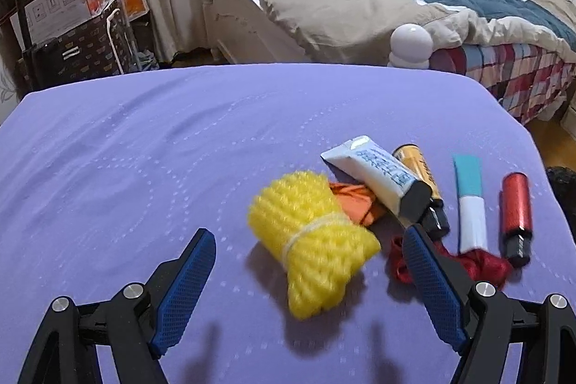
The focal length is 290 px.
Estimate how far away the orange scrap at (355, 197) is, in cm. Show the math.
True size ~ 3.1 cm
Opposite edges: (344, 183), (373, 222)
Apparent size = sqrt((373 - 344)**2 + (222 - 183)**2) = 49 px
Depth = focal length * true size / apparent size = 290 * 3.1 / 49 = 18.3 cm
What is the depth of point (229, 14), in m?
1.070
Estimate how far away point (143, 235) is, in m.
0.170
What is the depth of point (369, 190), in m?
0.177
